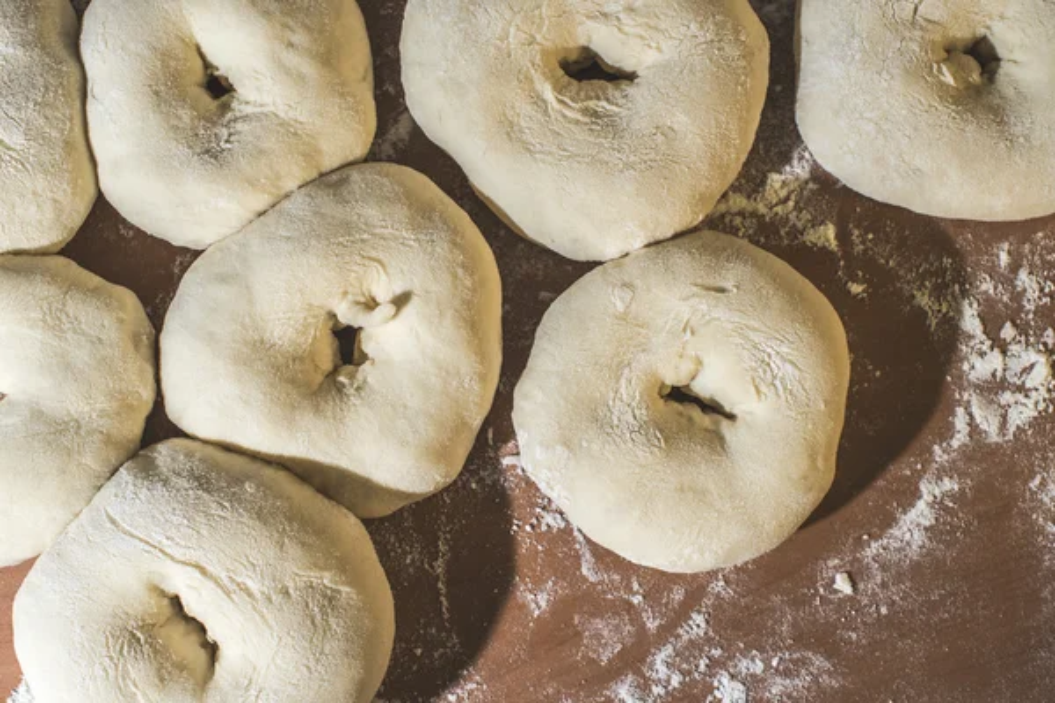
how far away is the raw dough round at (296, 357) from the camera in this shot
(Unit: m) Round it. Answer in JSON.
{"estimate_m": 0.34}
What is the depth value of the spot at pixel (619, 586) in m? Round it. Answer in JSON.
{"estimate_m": 0.37}
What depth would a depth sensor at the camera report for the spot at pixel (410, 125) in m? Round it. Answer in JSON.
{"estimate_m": 0.37}
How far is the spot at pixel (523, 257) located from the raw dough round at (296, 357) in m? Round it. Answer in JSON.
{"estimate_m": 0.08}
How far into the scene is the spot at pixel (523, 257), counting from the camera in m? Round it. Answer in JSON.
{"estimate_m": 0.37}
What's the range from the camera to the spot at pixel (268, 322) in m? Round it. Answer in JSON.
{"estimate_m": 0.34}
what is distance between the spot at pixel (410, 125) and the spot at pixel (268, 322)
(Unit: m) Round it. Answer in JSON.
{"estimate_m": 0.08}
